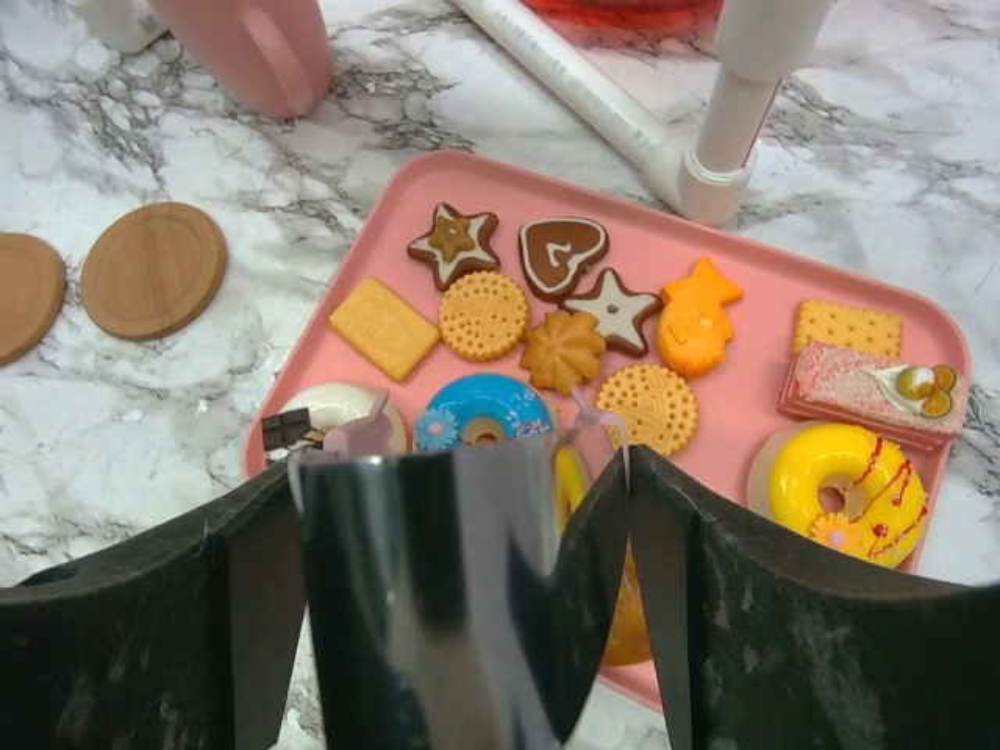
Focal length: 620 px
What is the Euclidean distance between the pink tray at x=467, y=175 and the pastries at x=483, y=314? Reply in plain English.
The real-world distance between the pink tray and the pastries is approximately 0.093 metres.

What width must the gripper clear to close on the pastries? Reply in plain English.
The width across the pastries works out to 0.049 metres.

